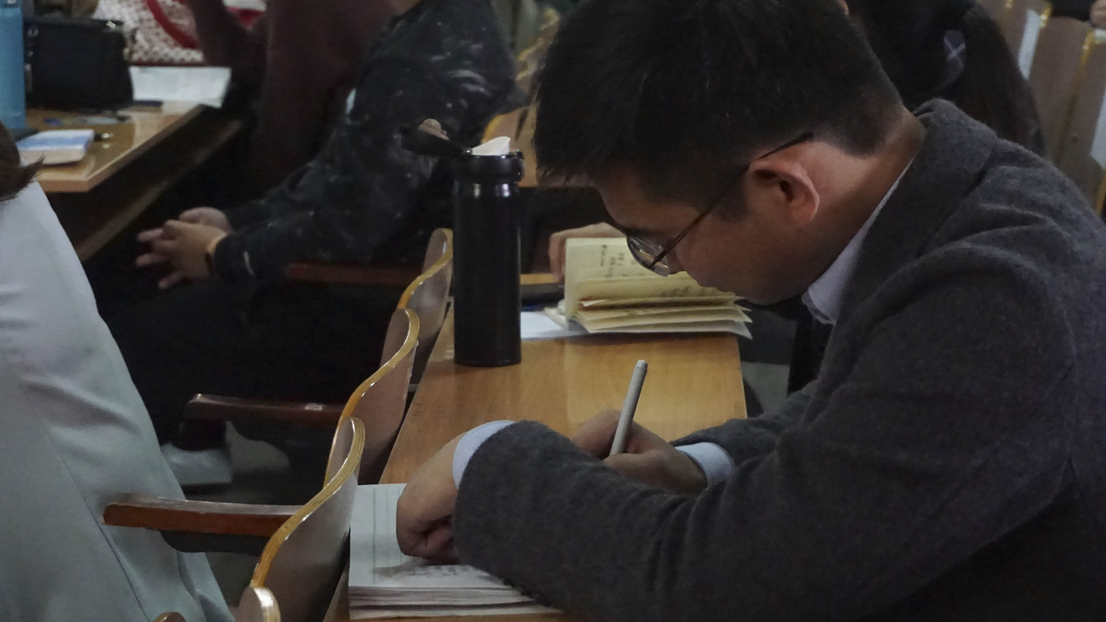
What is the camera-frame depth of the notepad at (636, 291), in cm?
342.8
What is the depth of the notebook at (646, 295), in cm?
342.8
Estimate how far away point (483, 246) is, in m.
3.18
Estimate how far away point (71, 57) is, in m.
5.69
